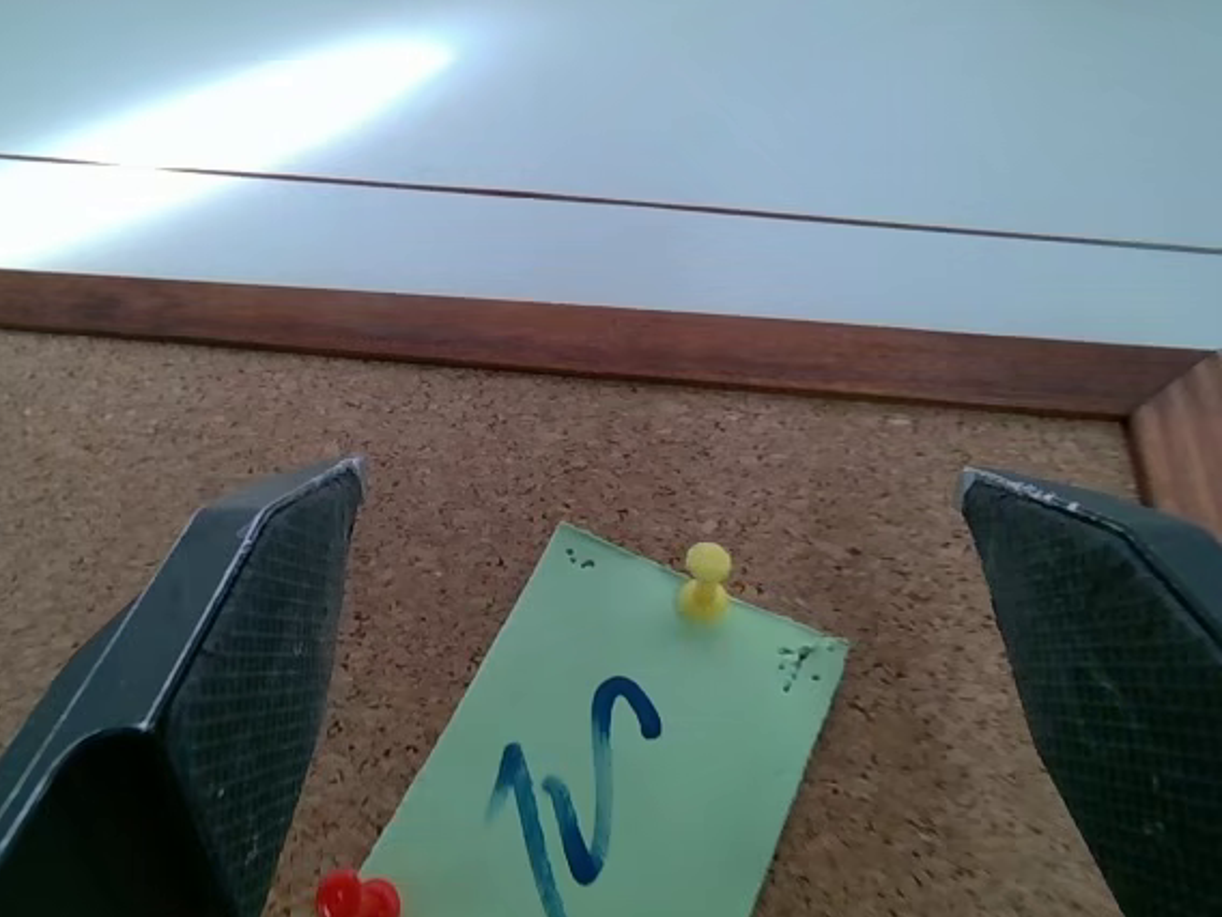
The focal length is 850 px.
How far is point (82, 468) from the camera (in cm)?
17.0
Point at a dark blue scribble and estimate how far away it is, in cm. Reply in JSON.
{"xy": [584, 859], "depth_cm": 11.8}
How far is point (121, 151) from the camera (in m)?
0.247
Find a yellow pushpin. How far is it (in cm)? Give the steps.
Pixel: (702, 599)
Edges: (702, 621), (706, 544)
Apparent size = √((706 − 702)² + (621 − 544)²) = 77 px
Actual size ≈ 1.3 cm
Depth = focal length × actual size ÷ apparent size = 850 × 1.3 ÷ 77 = 14.4 cm
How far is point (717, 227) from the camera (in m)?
0.204
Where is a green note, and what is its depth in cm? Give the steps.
Pixel: (635, 739)
Edges: (445, 728), (769, 865)
Apparent size = √((769 − 445)² + (865 − 728)²) = 352 px
Actual size ≈ 5.0 cm
Depth = focal length × actual size ÷ apparent size = 850 × 5.0 ÷ 352 = 12.1 cm
